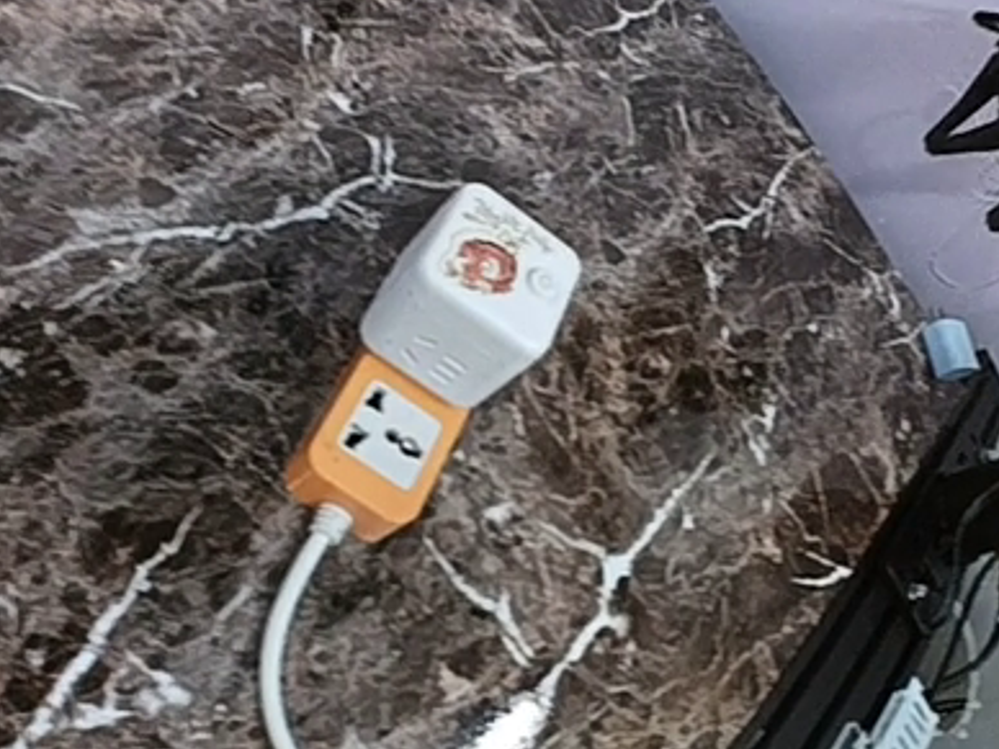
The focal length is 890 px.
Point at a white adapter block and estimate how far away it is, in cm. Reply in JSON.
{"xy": [469, 310], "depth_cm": 30.1}
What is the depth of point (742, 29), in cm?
70.4
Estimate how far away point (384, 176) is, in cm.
41.1
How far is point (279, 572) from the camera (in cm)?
33.1
